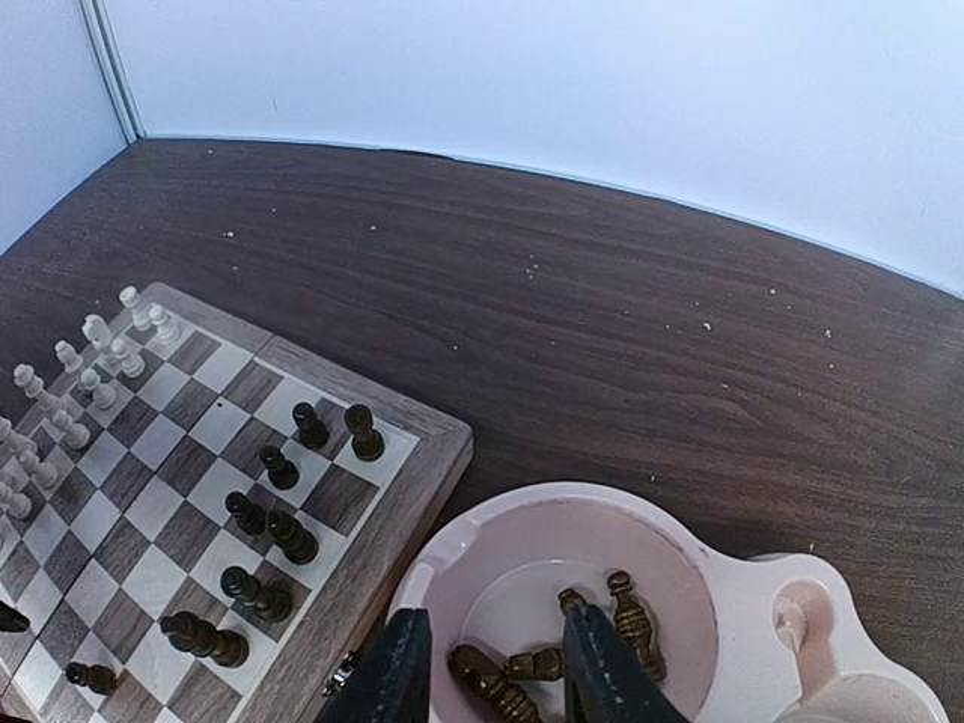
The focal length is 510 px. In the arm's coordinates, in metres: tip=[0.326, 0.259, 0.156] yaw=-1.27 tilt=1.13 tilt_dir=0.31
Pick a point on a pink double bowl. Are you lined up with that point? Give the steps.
Pink double bowl: pixel (764, 643)
Going straight down, the gripper lands at: (502, 683)
Gap right in the picture: about 0.108 m
Gap up in the picture: about 0.001 m
Picture right, in the arm's axes = (cos(yaw), sin(yaw)) = (cos(-1.27), sin(-1.27)) = (0.296, -0.955)
Picture up, in the arm's axes = (-sin(yaw), cos(yaw)) = (0.955, 0.296)
Move = gap right * picture right + gap up * picture up = 0.108 * (0.296, -0.955) + 0.001 * (0.955, 0.296) = (0.033, -0.103) m
Goal = tip + move = (0.326, 0.259) + (0.033, -0.103) = (0.359, 0.156) m
Distance to move = sqrt(0.033^2 + (-0.103)^2) = 0.108 m
Lined up (within 0.02 m)? 0.108 >= 0.02, so no
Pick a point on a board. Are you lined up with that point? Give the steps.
Board: pixel (128, 543)
Going straight down, the gripper lands at: (502, 683)
Gap right in the picture: about -0.196 m
Gap up in the picture: about 0.046 m
Picture right, in the arm's axes = (cos(yaw), sin(yaw)) = (cos(-1.27), sin(-1.27)) = (0.296, -0.955)
Picture up, in the arm's axes = (-sin(yaw), cos(yaw)) = (0.955, 0.296)
Move = gap right * picture right + gap up * picture up = -0.196 * (0.296, -0.955) + 0.046 * (0.955, 0.296) = (-0.014, 0.201) m
Goal = tip + move = (0.326, 0.259) + (-0.014, 0.201) = (0.312, 0.460) m
Distance to move = sqrt((-0.014)^2 + 0.201^2) = 0.201 m
Lined up (within 0.02 m)? 0.201 >= 0.02, so no
